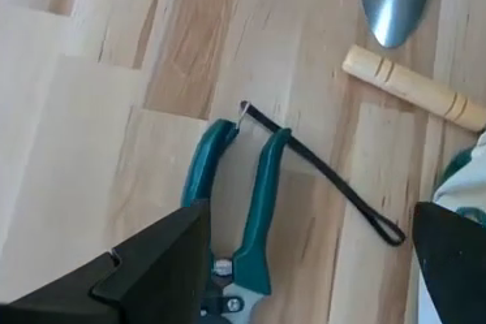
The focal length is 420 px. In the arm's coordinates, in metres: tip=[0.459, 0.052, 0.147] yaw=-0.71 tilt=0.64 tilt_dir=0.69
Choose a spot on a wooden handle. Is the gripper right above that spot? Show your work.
Wooden handle: at (422, 91)
Where the gripper would land: (268, 250)
Gap right in the picture ≈ 0.092 m
Gap up in the picture ≈ 0.094 m
Picture right, in the arm's axes = (cos(yaw), sin(yaw)) = (cos(-0.71), sin(-0.71)) = (0.758, -0.652)
Picture up, in the arm's axes = (-sin(yaw), cos(yaw)) = (0.652, 0.758)
Move = gap right × picture right + gap up × picture up = 0.092 × (0.758, -0.652) + 0.094 × (0.652, 0.758) = (0.131, 0.011) m
New position = tip + move = (0.459, 0.052) + (0.131, 0.011) = (0.590, 0.063) m
Distance to move = √(0.131² + 0.011²) = 0.131 m
Lined up (within 0.02 m)? 0.131 ≥ 0.02, so no
